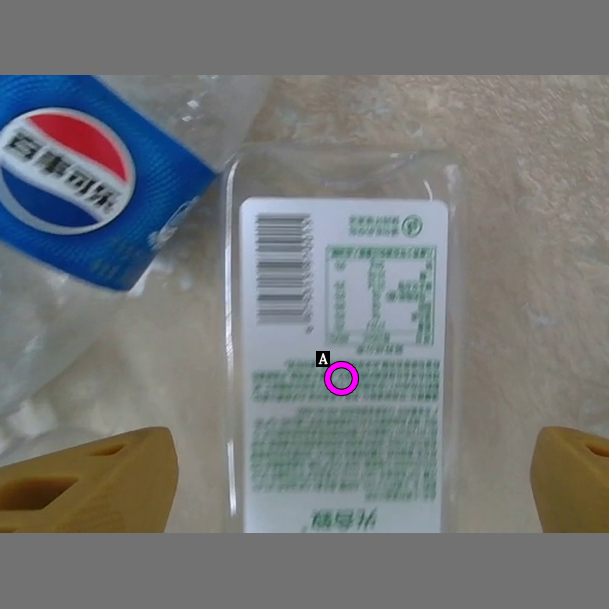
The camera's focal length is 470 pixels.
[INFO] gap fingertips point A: 1 inch
